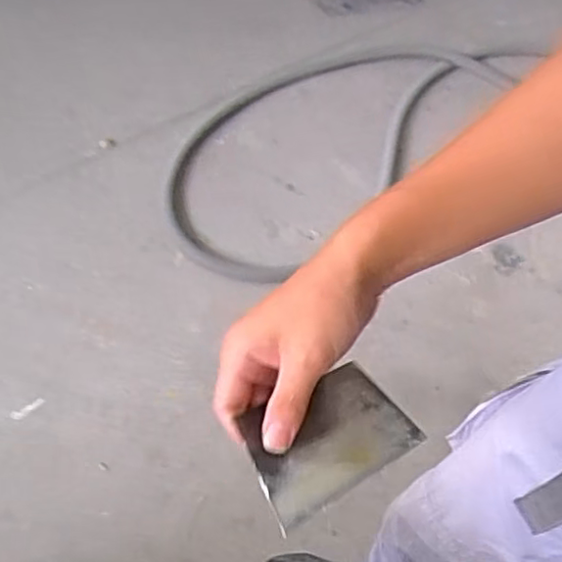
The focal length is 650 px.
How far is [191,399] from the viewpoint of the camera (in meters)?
1.26

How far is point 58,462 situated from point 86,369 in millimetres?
197

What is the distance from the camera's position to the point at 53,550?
1.10 meters

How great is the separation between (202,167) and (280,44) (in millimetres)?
485

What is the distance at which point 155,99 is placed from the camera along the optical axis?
163.5 centimetres

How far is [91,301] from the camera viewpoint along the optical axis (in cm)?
138.0

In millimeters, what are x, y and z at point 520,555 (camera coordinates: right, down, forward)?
(232, 267, 627)

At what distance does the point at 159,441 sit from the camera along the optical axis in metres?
1.22

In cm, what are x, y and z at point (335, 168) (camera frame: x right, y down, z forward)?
(13.0, -27.1, 158.7)

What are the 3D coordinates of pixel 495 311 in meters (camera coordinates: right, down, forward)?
(0.470, 0.069, 1.440)

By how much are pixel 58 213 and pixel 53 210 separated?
17 mm

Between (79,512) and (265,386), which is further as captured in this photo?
(79,512)

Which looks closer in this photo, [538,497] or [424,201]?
[424,201]

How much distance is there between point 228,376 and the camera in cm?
39.3

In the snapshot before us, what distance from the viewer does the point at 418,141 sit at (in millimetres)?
1656

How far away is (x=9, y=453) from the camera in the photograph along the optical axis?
1198 mm

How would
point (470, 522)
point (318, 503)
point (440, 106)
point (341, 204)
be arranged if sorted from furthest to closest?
point (440, 106)
point (341, 204)
point (470, 522)
point (318, 503)

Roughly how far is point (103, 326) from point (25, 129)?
2.043 ft

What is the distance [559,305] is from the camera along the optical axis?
1461mm

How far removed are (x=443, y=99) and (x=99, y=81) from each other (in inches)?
35.27

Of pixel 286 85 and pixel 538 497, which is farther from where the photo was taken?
pixel 286 85

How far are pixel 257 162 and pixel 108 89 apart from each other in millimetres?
448

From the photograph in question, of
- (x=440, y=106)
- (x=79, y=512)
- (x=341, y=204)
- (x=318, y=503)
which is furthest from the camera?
(x=440, y=106)
